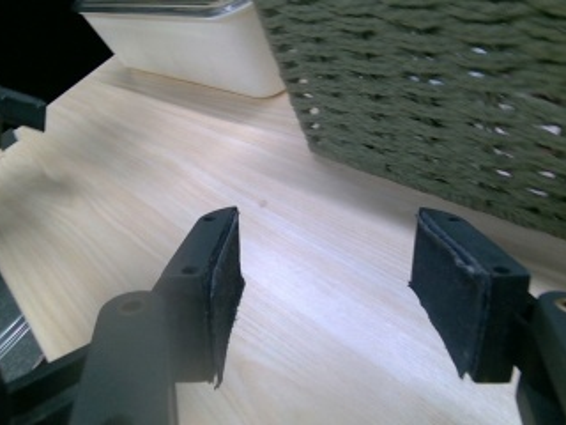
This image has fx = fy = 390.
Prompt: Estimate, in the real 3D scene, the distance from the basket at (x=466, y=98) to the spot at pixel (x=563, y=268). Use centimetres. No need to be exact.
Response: 8

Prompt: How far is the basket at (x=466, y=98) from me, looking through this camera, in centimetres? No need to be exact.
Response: 15

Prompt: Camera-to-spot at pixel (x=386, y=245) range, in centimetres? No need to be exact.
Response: 19

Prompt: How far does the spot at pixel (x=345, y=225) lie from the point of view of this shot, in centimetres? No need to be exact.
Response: 21

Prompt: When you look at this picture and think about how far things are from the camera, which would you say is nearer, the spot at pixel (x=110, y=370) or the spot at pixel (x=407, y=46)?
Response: spot at pixel (x=110, y=370)

